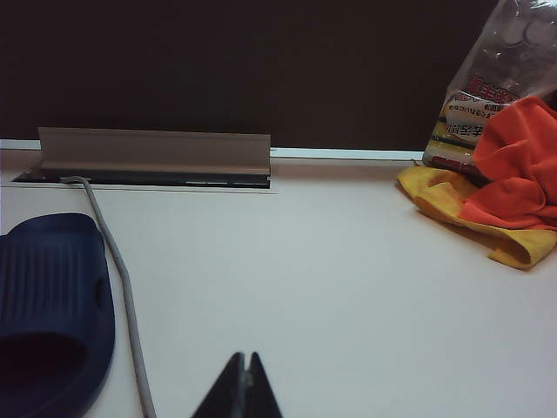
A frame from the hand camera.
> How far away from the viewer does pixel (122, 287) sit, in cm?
37 cm
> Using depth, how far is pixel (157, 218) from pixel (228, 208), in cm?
9 cm
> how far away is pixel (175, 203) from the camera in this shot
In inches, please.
21 in
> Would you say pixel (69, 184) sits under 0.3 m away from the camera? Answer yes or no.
No
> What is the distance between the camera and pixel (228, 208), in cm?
53 cm
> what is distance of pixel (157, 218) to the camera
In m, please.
0.50 m
